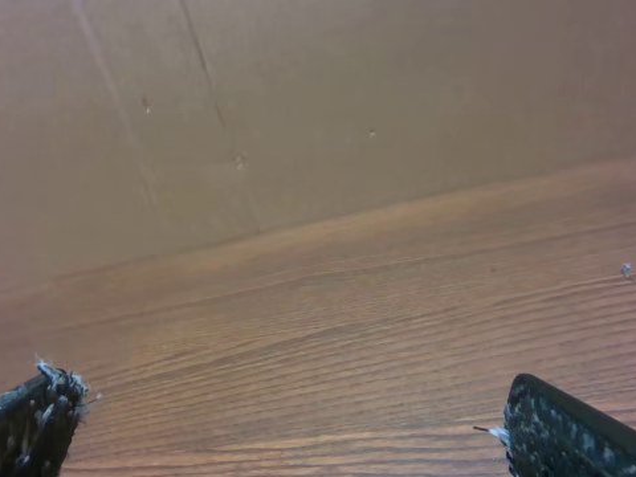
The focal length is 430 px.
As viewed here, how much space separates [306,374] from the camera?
0.364 m

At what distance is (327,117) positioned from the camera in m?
0.577

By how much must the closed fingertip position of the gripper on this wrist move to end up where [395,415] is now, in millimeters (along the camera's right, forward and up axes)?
(59, 211, -90)

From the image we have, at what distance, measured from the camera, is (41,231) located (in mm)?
678

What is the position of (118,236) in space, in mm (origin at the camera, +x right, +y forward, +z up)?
(-320, 673, 3)

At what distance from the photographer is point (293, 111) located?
576mm

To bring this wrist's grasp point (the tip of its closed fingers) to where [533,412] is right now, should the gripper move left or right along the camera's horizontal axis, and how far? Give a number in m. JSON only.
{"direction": "right", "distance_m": 0.047}

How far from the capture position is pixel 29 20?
21.28 inches

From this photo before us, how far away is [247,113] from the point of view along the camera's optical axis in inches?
22.83

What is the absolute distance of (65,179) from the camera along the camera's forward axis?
0.636 m

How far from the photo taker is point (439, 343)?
35.8 centimetres

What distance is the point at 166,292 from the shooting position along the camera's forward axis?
0.565 m

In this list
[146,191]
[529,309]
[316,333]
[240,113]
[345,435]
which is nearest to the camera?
[345,435]

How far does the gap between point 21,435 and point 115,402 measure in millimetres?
369

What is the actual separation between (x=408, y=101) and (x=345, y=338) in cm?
33.2

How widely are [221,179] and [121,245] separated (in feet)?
0.693

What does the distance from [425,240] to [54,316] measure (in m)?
0.518

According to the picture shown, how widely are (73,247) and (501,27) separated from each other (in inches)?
27.46

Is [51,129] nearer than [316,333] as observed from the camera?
No

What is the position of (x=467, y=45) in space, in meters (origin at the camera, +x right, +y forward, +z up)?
(0.182, 0.532, 0.236)

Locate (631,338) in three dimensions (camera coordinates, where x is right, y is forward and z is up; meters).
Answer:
(0.223, 0.314, -0.071)

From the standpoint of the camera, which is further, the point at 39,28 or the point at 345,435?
the point at 39,28

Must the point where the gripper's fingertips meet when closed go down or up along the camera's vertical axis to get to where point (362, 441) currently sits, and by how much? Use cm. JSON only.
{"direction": "down", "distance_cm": 10.4}

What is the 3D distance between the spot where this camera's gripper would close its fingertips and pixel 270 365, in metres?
0.304

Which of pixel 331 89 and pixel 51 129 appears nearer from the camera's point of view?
pixel 331 89

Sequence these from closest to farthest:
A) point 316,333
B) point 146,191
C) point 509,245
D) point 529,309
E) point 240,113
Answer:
point 529,309, point 316,333, point 509,245, point 240,113, point 146,191

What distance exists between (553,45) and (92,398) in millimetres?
648
